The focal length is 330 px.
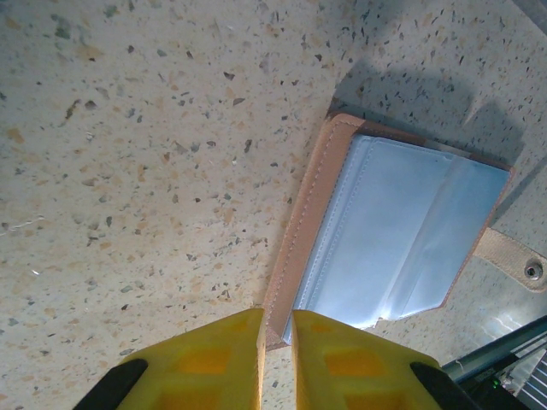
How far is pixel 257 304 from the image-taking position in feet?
0.461

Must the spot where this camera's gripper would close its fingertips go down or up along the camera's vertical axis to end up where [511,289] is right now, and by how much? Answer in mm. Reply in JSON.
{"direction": "down", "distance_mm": 50}

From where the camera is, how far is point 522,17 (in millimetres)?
149

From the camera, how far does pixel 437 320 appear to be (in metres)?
0.257

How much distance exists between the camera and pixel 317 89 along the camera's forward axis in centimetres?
10.9

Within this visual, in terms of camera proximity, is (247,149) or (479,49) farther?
(479,49)

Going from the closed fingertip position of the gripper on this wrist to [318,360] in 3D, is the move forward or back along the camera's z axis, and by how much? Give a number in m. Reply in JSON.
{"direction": "back", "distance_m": 0.030}

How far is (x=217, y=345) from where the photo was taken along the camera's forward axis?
0.227 ft

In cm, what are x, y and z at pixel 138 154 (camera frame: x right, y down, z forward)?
(-3.6, -1.3, 8.9)

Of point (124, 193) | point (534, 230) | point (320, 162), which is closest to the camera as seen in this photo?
point (124, 193)

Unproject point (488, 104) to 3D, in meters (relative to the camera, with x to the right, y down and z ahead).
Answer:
(0.108, -0.050, 0.166)

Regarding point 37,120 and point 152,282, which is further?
point 152,282

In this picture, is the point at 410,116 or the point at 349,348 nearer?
the point at 349,348

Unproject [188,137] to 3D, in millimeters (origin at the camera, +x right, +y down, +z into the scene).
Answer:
(-24, -19, 94)

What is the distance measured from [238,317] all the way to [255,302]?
0.058m

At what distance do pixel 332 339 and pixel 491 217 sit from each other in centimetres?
20.9

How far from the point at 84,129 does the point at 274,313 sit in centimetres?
9.9

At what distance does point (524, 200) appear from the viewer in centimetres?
24.5

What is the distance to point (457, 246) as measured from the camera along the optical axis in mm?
195

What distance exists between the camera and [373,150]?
0.120 metres

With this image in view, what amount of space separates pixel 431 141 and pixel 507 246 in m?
0.116

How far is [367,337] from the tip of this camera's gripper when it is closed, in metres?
0.030

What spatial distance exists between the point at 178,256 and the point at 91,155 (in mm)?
42

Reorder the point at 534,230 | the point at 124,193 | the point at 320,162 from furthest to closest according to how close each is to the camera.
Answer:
the point at 534,230
the point at 320,162
the point at 124,193

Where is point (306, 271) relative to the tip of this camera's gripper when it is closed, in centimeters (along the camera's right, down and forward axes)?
(1.2, -0.7, 4.1)

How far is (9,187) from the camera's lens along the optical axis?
7.7cm
